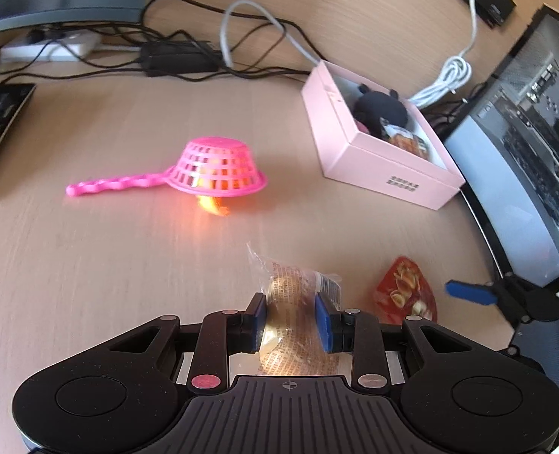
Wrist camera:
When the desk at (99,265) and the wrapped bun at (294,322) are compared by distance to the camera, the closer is the wrapped bun.
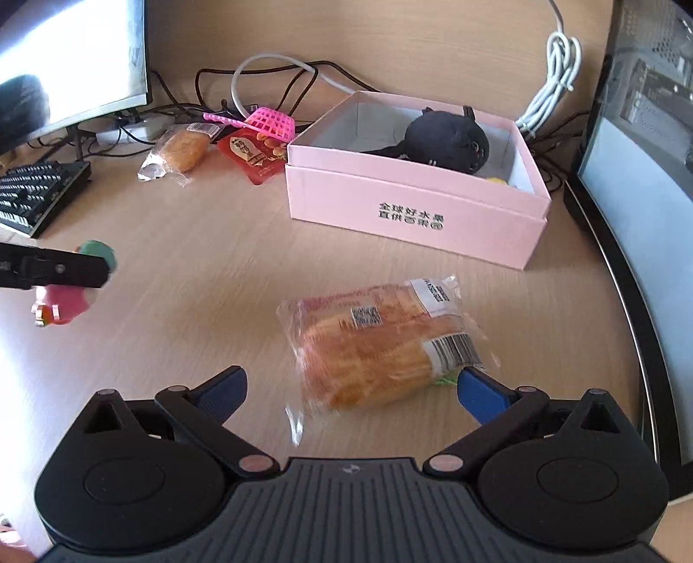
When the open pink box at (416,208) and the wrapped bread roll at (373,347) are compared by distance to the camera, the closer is the wrapped bread roll.
